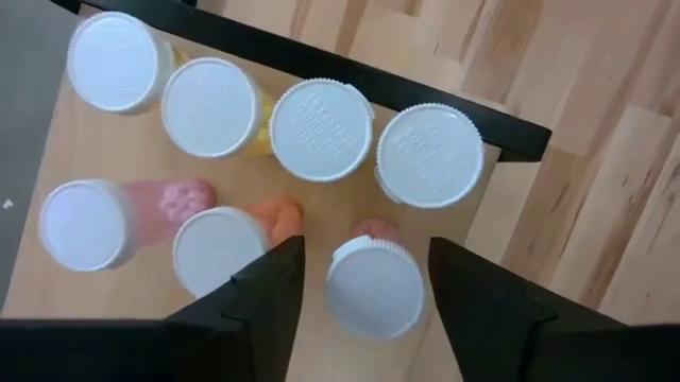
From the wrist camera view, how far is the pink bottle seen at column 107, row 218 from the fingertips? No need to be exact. Looks like 8 cm.
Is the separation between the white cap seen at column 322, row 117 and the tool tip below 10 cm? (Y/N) Y
